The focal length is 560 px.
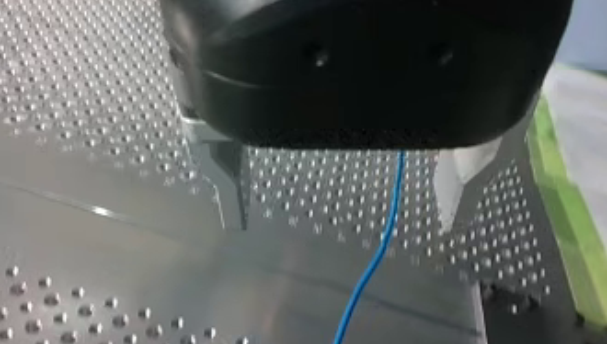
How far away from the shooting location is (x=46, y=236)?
0.35 metres

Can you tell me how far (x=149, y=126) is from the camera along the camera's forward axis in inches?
18.91

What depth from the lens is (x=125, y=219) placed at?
1.258 ft

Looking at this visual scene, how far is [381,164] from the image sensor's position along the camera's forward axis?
531 mm

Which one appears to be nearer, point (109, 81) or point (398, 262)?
point (398, 262)

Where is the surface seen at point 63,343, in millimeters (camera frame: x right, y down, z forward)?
(-128, 92, 298)

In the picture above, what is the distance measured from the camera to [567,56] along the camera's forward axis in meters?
1.01

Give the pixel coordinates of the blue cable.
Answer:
[368,278]

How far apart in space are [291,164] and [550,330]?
0.24 m

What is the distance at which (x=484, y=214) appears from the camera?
510 mm

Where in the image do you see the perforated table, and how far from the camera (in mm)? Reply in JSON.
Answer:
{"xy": [46, 137], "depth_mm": 430}

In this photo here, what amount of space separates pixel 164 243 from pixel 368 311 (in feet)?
0.48

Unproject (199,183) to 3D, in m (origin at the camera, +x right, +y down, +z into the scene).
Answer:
(-0.081, 0.009, 0.436)

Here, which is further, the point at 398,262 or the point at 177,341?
the point at 398,262

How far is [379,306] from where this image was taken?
15.05 inches

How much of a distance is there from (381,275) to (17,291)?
238mm

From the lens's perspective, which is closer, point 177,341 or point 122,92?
point 177,341

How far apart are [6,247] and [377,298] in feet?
0.79

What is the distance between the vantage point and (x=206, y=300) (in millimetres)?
346
